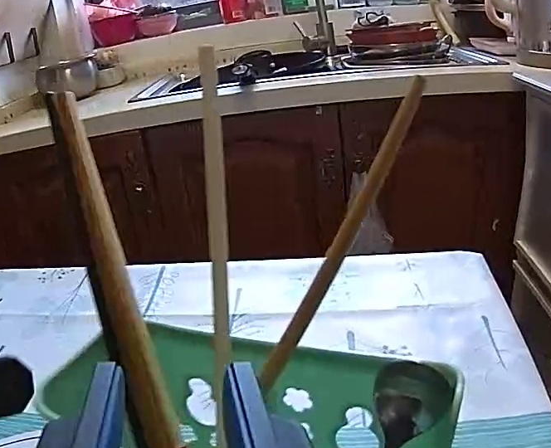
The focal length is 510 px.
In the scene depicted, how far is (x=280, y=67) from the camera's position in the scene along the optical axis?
1.07m

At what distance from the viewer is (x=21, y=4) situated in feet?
3.39

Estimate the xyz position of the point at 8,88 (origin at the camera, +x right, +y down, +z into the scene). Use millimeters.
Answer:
(-638, -344, 1091)

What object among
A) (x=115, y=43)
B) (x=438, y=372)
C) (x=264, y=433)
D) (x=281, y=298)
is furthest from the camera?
(x=115, y=43)

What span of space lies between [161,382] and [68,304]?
0.35 meters

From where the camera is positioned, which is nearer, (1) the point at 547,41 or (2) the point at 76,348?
(2) the point at 76,348

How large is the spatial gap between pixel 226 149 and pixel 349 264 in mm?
487

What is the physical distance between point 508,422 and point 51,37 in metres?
1.35

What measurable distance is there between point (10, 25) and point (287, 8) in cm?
75.0

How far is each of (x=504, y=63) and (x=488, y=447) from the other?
0.88 metres

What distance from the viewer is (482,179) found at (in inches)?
37.10

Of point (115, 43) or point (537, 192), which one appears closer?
point (537, 192)

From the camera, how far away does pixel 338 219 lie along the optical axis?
977 millimetres

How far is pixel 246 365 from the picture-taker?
0.387 feet

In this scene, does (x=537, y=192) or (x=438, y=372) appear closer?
(x=438, y=372)

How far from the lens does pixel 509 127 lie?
898 mm

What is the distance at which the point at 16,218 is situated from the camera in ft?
3.19

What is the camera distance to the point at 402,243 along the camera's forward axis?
3.267 ft

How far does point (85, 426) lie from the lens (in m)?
0.09

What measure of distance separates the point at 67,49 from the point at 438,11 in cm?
103.2

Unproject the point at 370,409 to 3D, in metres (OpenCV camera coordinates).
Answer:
(0.034, 0.061, 0.162)

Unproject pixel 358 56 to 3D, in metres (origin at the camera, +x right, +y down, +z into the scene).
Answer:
(0.194, -0.369, 1.085)

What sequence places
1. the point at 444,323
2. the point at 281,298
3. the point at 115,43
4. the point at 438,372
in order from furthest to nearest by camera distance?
the point at 115,43
the point at 281,298
the point at 444,323
the point at 438,372
